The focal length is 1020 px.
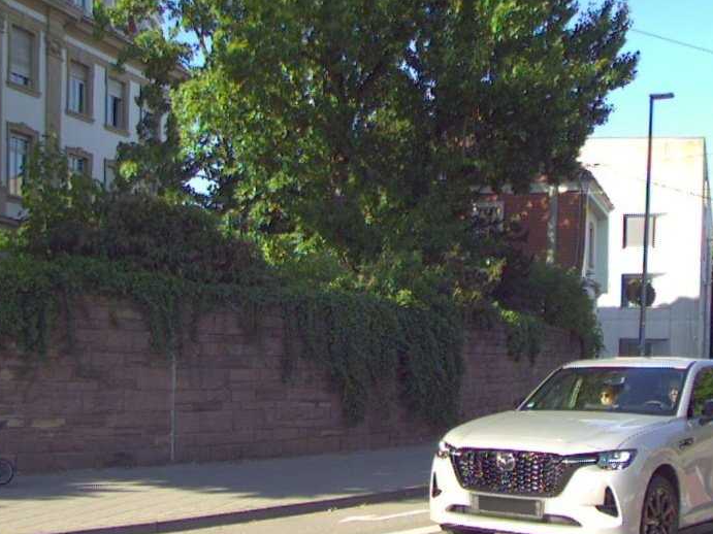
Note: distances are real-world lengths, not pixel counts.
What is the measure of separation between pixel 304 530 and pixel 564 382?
288 centimetres

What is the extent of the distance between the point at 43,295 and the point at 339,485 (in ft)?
14.1

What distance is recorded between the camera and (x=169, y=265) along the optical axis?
46.4 feet

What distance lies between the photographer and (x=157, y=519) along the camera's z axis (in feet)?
31.6

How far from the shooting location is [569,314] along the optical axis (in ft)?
103

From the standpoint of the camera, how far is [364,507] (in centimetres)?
1127

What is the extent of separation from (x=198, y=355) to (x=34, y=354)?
2.49m

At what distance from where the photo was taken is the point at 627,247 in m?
60.5

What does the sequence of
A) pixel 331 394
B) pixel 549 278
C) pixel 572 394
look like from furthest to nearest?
pixel 549 278
pixel 331 394
pixel 572 394

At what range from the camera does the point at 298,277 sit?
1757 centimetres

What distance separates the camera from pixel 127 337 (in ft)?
44.0

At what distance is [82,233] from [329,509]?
551cm

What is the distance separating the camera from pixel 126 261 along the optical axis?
45.7 ft

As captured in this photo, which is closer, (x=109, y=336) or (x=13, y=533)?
(x=13, y=533)

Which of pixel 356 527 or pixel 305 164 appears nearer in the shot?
pixel 356 527

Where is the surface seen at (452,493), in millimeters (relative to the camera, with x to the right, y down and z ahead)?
(808, 1852, 8651)

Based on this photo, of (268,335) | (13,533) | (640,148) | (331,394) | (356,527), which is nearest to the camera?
(13,533)

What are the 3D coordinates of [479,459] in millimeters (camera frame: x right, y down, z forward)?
(1002, 1531, 8475)

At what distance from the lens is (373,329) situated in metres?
17.0

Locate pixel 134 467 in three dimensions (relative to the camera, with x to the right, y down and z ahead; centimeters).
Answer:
(-288, 250, 1293)

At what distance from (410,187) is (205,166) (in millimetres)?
7407

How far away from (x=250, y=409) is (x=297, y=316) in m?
1.65

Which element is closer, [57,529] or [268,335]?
[57,529]
